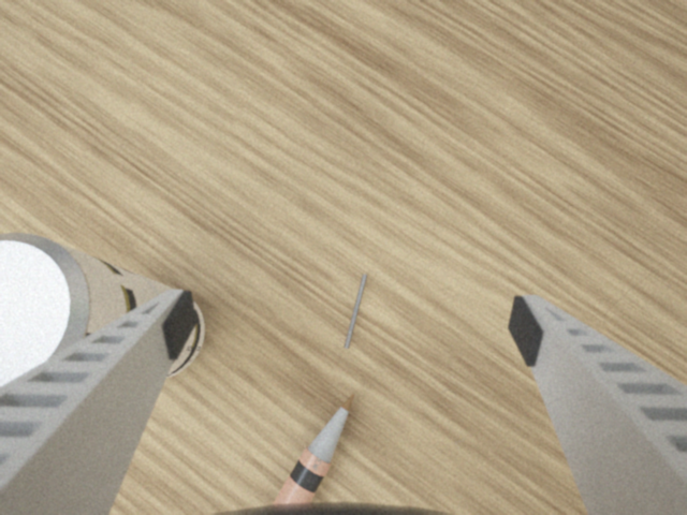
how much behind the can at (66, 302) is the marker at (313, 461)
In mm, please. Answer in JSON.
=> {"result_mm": 101}
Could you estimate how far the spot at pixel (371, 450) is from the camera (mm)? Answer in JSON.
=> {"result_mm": 256}
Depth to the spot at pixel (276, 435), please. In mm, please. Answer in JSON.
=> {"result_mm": 257}
